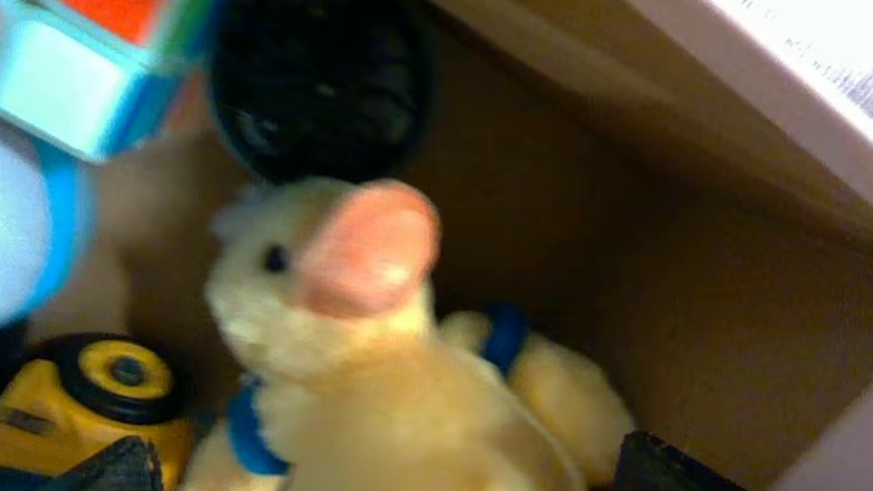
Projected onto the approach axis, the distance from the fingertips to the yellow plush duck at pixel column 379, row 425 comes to 1.9 cm.
